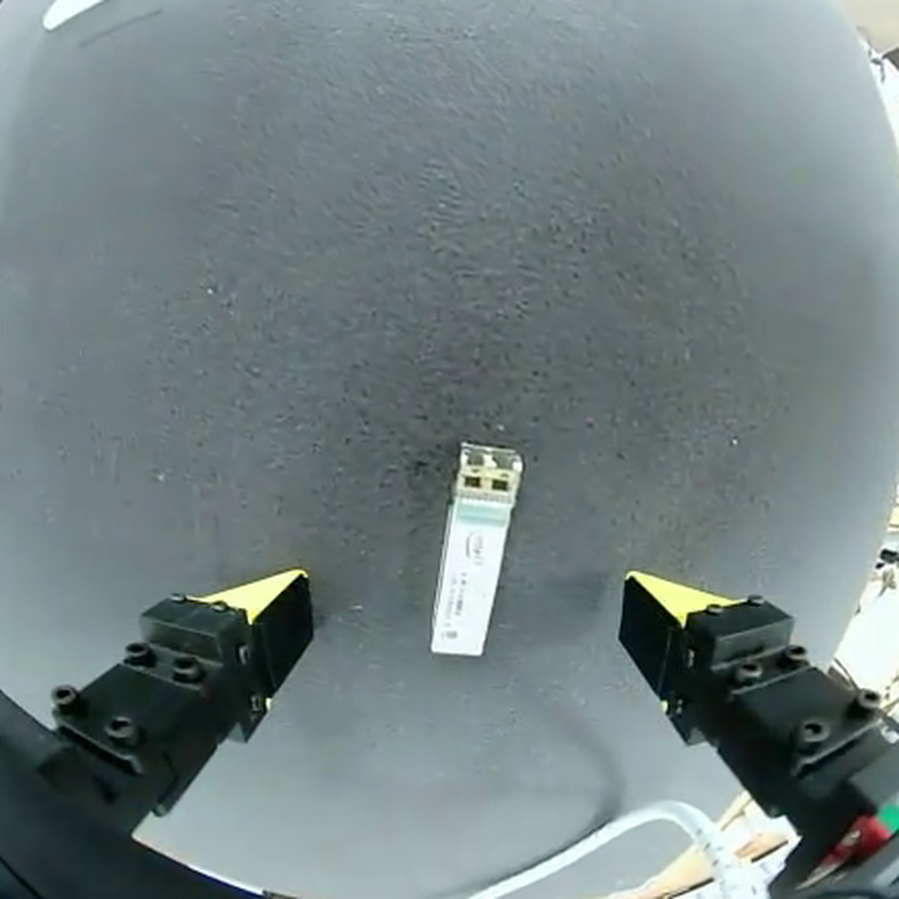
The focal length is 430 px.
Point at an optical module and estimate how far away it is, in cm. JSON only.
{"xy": [476, 549], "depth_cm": 9.9}
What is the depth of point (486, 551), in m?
0.100
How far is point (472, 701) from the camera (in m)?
0.114
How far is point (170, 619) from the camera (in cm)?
6.1
